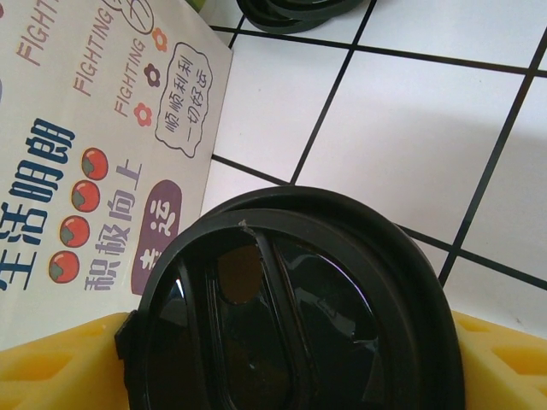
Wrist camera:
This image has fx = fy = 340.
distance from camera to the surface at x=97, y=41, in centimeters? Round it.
16cm
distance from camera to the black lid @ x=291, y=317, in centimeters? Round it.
7cm
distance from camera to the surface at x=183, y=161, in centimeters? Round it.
22cm
